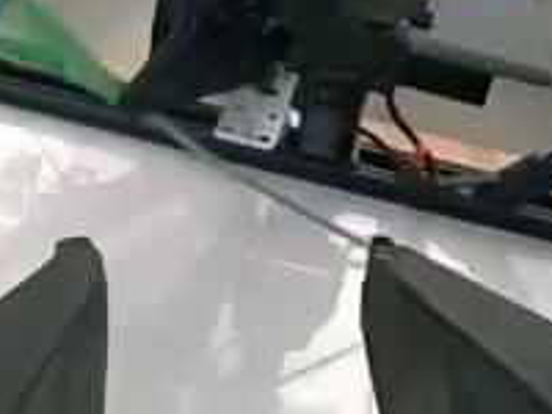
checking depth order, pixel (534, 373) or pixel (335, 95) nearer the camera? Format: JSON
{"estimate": "pixel (534, 373)"}
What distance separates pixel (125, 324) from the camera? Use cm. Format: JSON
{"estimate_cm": 50.4}
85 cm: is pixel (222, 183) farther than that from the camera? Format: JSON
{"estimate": false}
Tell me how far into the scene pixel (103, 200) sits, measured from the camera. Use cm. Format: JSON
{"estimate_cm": 62.1}
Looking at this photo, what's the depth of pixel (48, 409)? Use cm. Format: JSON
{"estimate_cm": 7.4}
